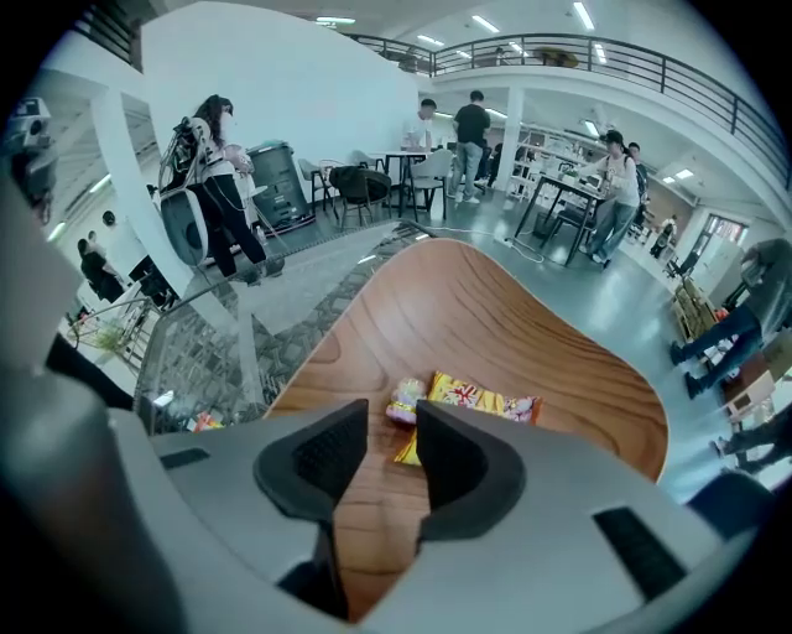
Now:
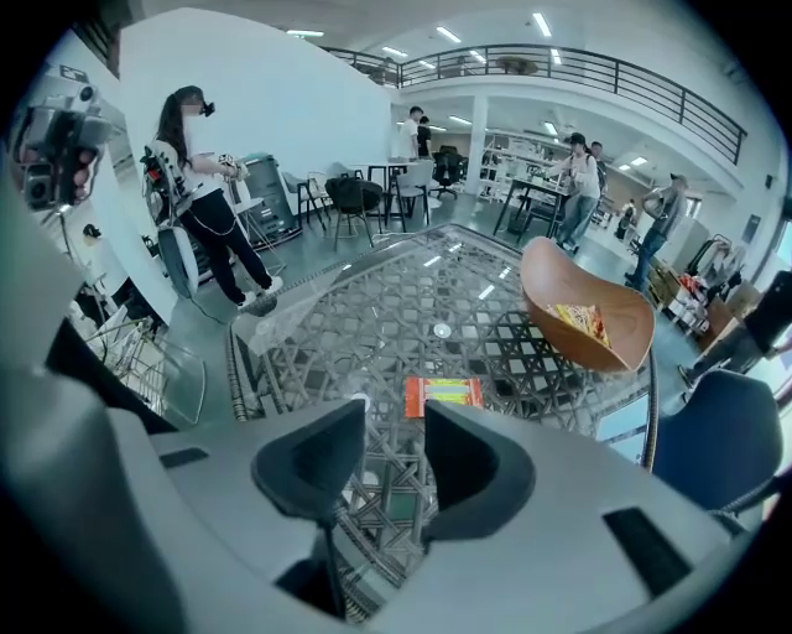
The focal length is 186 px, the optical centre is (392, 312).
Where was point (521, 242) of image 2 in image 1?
[546, 247]
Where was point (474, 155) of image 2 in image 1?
[507, 150]
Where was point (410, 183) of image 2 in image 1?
[428, 174]
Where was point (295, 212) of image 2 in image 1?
[308, 200]
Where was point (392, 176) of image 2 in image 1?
[407, 166]
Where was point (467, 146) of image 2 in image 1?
[500, 140]
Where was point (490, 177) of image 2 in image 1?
[523, 175]
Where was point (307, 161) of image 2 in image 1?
[327, 148]
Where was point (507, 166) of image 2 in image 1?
[542, 164]
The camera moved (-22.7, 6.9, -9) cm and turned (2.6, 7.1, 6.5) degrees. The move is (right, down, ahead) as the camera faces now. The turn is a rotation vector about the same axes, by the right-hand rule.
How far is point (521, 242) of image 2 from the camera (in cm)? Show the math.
Match in image 1: (546, 247)
Lens distortion: too large to triangulate
Estimated depth ~ 204.1 cm
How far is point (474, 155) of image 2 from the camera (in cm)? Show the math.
Match in image 1: (507, 150)
Lens distortion: too large to triangulate
Estimated depth ~ 332.4 cm
